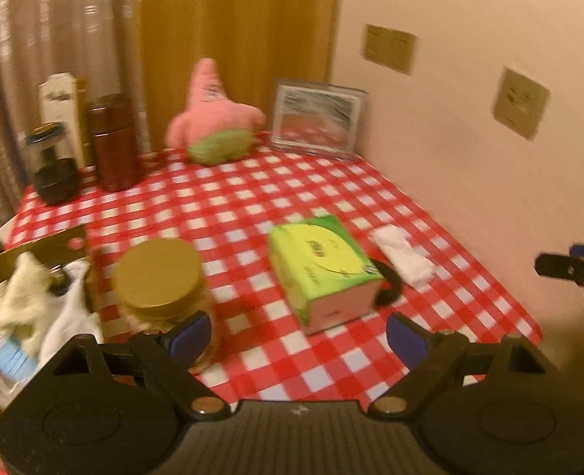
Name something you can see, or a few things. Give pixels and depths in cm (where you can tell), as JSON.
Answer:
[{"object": "white cloth", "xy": [67, 323], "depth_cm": 29.4}, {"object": "pale blue packet", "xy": [9, 356]}, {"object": "scrunchie", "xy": [387, 287]}, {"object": "counter", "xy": [241, 210], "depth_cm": 57.0}, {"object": "box", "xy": [324, 268], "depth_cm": 35.7}]

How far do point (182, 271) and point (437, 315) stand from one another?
0.351 meters

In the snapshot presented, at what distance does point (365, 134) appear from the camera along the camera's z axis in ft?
2.434

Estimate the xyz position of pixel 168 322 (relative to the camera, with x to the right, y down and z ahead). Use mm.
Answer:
(-115, 78, 266)

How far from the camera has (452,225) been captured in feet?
1.814

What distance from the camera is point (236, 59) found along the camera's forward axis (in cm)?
67.6

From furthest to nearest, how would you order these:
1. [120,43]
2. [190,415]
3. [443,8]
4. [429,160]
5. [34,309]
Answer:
[120,43], [429,160], [443,8], [34,309], [190,415]

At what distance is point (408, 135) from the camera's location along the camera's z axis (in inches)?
23.94

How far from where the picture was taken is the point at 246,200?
23.33 inches

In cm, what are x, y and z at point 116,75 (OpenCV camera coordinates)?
(-84.9, -77.7, 118.2)

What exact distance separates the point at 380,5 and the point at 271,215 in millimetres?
542

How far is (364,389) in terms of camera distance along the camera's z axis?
326 mm

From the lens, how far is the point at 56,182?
0.513 metres

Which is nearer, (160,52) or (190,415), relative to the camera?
(190,415)

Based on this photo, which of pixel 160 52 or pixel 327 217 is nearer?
pixel 327 217

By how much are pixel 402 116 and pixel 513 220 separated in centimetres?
32.5

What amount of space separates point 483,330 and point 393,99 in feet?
1.655

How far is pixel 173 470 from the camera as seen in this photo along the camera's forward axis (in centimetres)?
3.9
